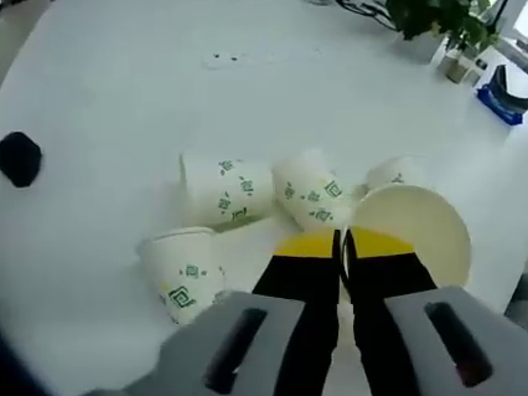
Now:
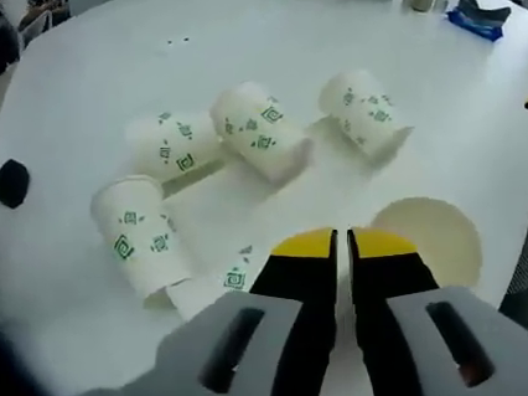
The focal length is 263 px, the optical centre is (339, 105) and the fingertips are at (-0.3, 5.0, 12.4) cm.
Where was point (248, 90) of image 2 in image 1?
[313, 159]
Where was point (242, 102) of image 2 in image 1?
[307, 171]
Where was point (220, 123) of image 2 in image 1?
[280, 183]
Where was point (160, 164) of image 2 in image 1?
[217, 214]
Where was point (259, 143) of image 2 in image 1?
[318, 214]
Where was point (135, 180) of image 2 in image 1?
[196, 233]
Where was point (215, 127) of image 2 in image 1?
[273, 185]
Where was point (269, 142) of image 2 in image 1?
[328, 216]
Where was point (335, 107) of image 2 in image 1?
[382, 186]
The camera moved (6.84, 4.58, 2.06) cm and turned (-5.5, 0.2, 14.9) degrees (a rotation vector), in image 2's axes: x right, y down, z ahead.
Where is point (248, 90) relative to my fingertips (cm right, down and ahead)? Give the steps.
In image 1: (313, 159)
Lens distortion: small
Corrected for the turn = (313, 159) rotated by (5.5, -0.2, -14.9) degrees = (324, 138)
Disparity in x = 324 - 248 = 76 px
Pixels from centre = 324 - 339 = -15 px
Depth = (focal length * move right - pixels from centre * move ahead) / disparity = (263 * 6.84 - (-15) * 2.06) / 76 = (1798.92 - (-30.9)) / 76 = 1829.82 / 76 = 24.1 cm
Right of the camera ≈ -8.7 cm
Down from the camera ≈ -1.5 cm
From the fingertips = (right, down, depth) - fingertips = (-8.7, -1.5, 24.1) - (-0.3, 5.0, 12.4) = (-8.4, -6.5, 11.7) cm
Between the fingers? no
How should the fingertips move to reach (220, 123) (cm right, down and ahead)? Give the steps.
In image 1: (280, 183)
Lens distortion: too large to triangulate
Depth by eye ≈ 21.6 cm
Right of the camera ≈ -10.6 cm
Down from the camera ≈ 1.6 cm
From the fingertips = (right, down, depth) - fingertips = (-10.6, 1.6, 21.6) - (-0.3, 5.0, 12.4) = (-10.3, -3.4, 9.2) cm
Between the fingers? no
